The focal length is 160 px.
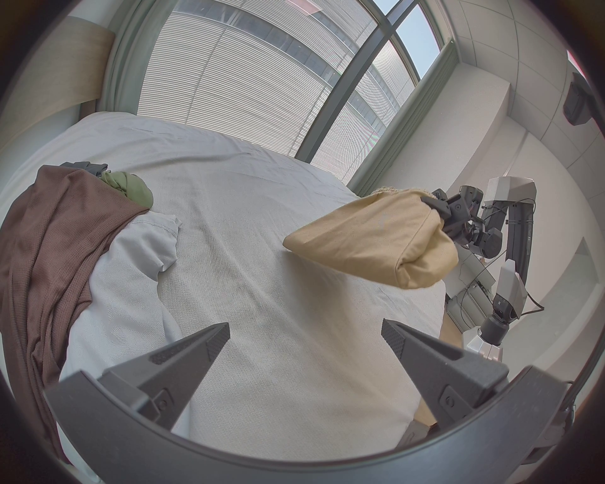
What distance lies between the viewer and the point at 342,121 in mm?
1260

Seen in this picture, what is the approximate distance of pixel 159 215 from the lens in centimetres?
20.6

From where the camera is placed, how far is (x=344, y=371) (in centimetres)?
20.2

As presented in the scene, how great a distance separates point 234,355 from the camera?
0.158 m

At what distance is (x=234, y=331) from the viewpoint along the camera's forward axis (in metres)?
0.180

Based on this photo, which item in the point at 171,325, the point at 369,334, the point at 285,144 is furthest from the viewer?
the point at 285,144

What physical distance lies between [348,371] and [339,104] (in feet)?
5.383

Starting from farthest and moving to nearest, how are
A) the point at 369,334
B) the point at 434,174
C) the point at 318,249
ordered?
the point at 434,174, the point at 369,334, the point at 318,249

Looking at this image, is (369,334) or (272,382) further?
(369,334)

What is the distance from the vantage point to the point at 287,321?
0.228m

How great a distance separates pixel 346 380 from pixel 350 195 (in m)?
1.178

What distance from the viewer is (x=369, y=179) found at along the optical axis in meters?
1.818

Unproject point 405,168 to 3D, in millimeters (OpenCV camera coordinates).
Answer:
(1252, -903, 1676)

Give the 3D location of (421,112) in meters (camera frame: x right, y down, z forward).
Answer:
(1.413, -1.552, 1.339)

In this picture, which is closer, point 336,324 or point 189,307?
point 189,307

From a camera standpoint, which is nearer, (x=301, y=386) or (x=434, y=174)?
(x=301, y=386)

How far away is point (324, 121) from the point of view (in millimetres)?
1199

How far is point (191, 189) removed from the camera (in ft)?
1.067

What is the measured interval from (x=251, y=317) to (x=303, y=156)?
4.858 ft

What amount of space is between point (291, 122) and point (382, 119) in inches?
40.19

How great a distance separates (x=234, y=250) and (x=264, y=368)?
191 millimetres

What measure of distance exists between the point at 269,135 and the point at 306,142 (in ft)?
1.204

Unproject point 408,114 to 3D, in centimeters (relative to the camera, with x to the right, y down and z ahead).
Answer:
(118.7, -143.8, 132.6)
